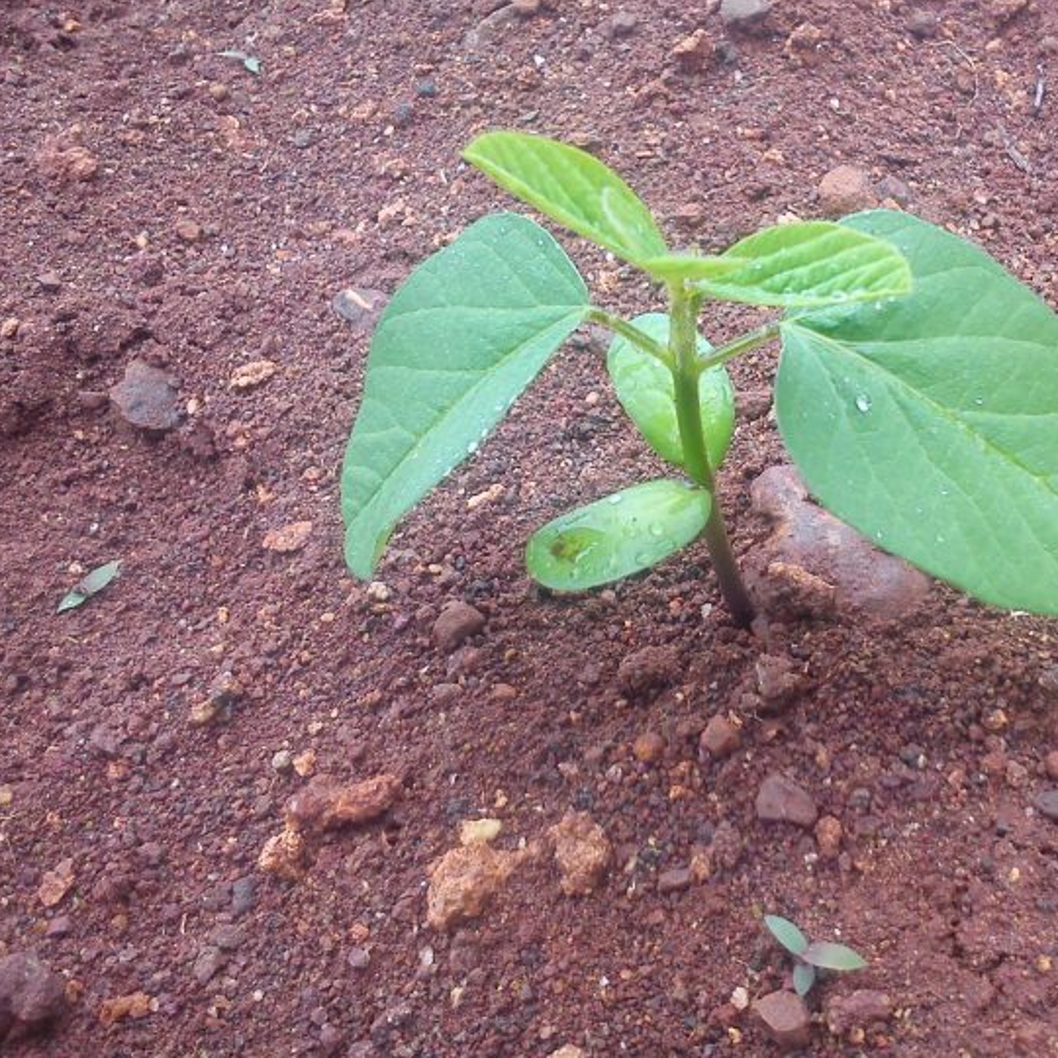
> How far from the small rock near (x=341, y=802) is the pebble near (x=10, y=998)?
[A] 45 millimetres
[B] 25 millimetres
A
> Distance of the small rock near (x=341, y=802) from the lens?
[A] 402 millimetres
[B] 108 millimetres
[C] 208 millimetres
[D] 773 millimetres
C
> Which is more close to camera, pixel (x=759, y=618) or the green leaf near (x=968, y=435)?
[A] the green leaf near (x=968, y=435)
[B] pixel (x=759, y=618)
A
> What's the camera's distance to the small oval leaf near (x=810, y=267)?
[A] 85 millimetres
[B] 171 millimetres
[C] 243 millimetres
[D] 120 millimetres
B
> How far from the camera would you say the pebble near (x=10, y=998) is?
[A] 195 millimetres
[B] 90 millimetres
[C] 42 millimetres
A
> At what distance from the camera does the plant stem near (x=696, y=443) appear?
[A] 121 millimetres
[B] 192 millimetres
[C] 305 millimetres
B
